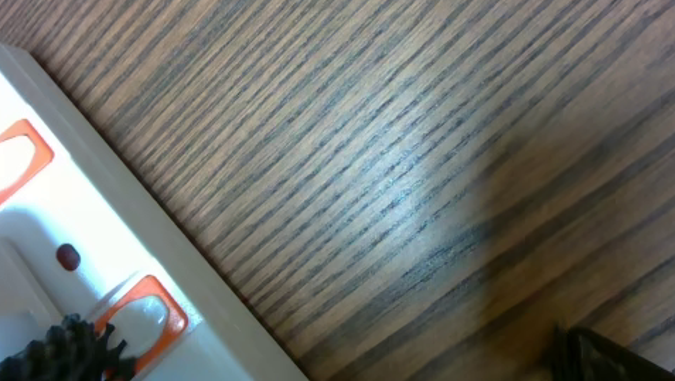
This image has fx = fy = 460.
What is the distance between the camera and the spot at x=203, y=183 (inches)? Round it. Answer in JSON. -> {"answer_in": 5}
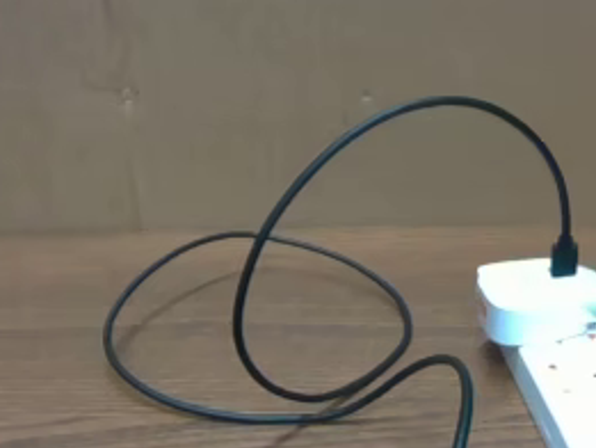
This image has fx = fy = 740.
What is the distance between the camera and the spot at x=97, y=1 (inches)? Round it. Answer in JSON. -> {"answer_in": 23}
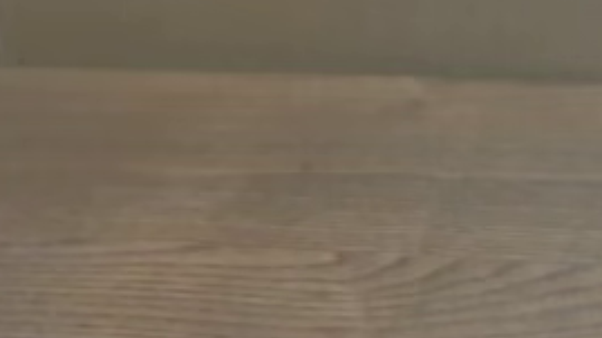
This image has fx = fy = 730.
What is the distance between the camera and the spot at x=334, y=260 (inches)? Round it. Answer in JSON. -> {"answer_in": 16}
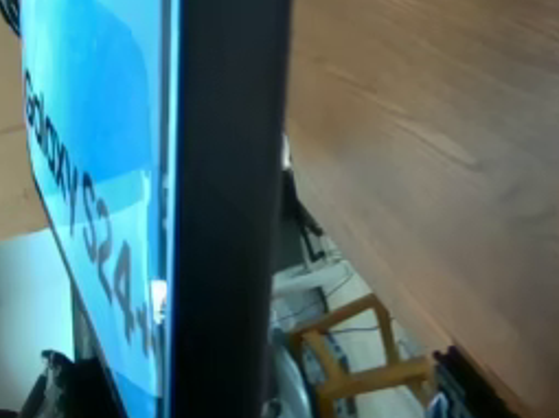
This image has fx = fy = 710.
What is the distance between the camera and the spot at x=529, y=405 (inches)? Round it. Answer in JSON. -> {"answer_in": 22}
